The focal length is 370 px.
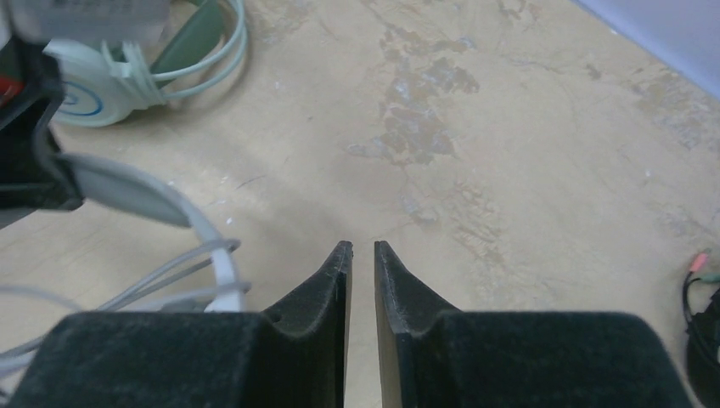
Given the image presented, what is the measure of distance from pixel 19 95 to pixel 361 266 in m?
0.285

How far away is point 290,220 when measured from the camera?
0.374 metres

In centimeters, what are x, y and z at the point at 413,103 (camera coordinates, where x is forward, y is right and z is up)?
(41.3, 5.3, 12.0)

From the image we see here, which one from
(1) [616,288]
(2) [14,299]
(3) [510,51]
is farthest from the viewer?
(3) [510,51]

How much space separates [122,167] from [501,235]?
1.113ft

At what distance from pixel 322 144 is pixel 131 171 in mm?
214

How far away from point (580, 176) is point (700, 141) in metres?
0.167

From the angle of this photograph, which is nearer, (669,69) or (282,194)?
(282,194)

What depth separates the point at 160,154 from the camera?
14.82 inches

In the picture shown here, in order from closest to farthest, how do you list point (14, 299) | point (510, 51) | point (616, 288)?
1. point (14, 299)
2. point (616, 288)
3. point (510, 51)

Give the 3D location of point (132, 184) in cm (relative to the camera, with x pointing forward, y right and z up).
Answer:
(20.5, -13.2, 1.4)

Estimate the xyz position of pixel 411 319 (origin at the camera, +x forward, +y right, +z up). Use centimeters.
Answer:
(7.2, 0.9, -2.1)

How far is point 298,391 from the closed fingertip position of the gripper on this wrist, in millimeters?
94

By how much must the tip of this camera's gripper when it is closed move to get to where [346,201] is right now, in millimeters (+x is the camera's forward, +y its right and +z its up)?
(234, -19, 25)

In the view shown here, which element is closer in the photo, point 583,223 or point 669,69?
point 583,223

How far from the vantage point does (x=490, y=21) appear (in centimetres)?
44.5

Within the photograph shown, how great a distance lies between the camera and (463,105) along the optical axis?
0.418m

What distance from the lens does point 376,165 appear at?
39.4cm

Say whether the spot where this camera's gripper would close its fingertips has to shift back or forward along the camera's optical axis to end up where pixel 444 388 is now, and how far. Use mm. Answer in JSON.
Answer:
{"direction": "back", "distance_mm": 109}

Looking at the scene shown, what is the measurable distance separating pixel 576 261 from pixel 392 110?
257 millimetres

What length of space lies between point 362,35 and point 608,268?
1.235 ft

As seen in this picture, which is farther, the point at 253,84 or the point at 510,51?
the point at 510,51

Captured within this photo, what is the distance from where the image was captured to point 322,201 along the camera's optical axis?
0.381m

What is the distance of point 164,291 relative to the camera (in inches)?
13.79

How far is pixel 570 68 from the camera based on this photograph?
442 mm

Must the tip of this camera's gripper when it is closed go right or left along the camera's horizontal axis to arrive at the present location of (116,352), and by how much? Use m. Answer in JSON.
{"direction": "left", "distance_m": 0.020}

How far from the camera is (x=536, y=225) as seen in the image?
39.6 centimetres
